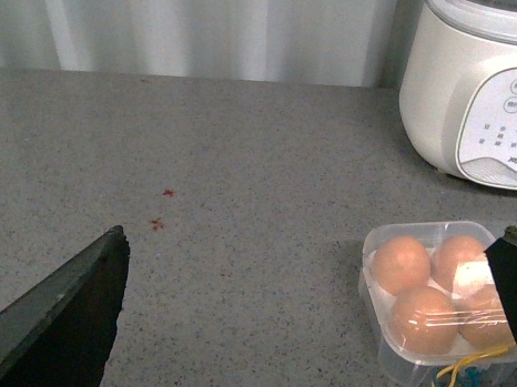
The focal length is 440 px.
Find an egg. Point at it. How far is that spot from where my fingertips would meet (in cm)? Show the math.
Where the fingertips would meet: at (307, 242), depth ≈ 10.2 cm
Egg: at (401, 260), depth ≈ 31.6 cm
Ahead = object depth - fingertip depth = 31.6 - 10.2 = 21.4 cm
Right of the fingertips ≈ 8.6 cm
Down from the fingertips ≈ 5.8 cm
Distance = √(ahead² + right² + down²) = √(21.4² + 8.6² + 5.8²) = 23.8 cm
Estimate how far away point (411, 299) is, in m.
0.289
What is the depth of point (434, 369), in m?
0.281
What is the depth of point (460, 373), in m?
0.279
